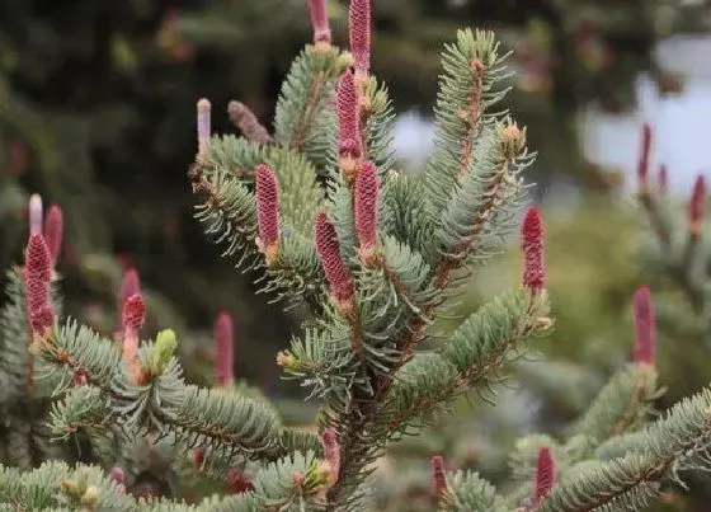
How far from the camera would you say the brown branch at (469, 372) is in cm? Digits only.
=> 72.8
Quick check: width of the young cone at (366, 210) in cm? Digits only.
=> 0.9
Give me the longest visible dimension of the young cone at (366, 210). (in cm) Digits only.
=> 4.0
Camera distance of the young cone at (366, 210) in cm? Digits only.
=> 66.8
